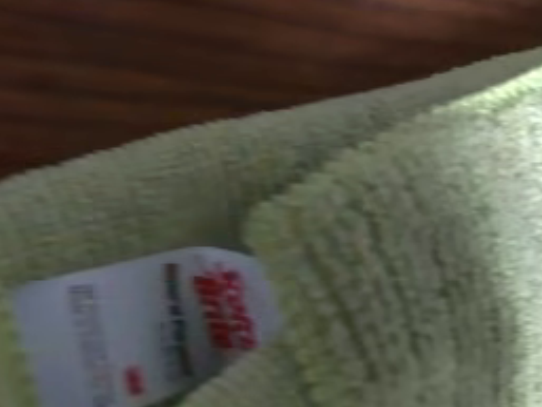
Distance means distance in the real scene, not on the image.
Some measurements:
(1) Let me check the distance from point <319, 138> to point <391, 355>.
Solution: 1.4 inches
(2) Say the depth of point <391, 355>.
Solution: 3.9 inches
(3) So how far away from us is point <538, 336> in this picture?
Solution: 4.3 inches
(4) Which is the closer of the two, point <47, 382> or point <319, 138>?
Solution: point <47, 382>
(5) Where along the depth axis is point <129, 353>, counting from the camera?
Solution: 3.7 inches
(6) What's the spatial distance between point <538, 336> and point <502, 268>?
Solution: 0.6 inches
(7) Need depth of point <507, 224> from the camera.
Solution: 4.2 inches
